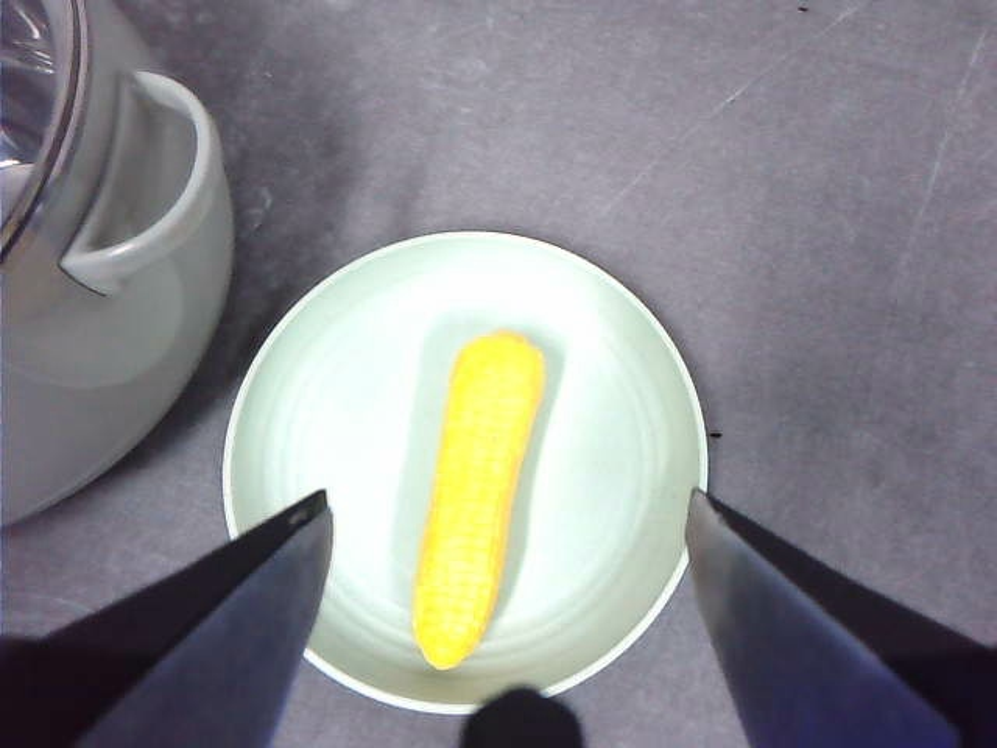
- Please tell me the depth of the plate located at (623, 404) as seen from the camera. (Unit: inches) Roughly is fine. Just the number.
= 13
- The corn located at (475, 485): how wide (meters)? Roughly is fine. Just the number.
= 0.03
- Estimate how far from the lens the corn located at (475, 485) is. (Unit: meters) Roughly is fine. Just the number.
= 0.27
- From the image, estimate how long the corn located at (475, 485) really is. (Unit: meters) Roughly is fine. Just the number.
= 0.14
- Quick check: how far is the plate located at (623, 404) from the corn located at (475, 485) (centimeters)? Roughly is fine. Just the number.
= 8
